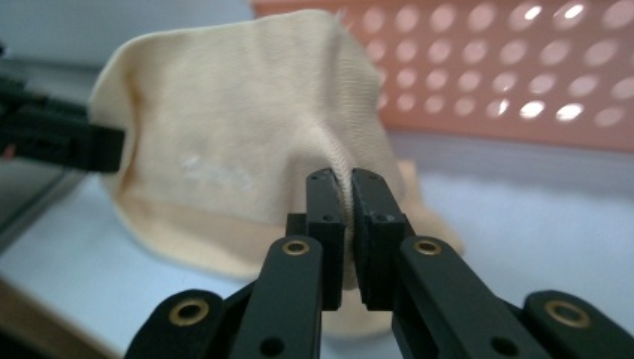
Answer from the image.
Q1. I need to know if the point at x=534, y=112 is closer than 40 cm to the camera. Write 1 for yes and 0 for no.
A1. 1

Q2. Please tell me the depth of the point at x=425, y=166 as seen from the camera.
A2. ~17.8 cm.

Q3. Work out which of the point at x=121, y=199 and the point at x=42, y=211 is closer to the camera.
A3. The point at x=121, y=199.

